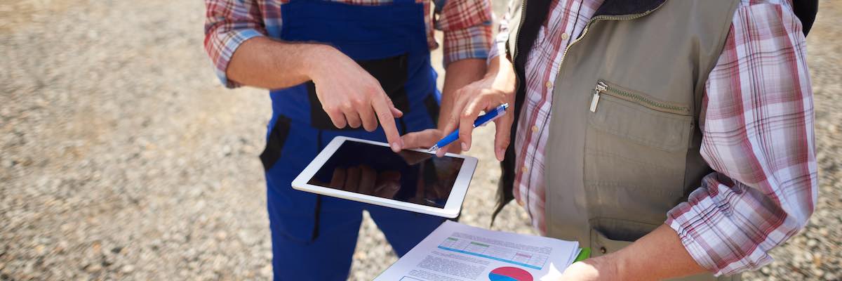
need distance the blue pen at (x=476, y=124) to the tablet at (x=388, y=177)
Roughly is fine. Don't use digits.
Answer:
five inches
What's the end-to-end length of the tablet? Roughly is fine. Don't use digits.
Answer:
eight inches
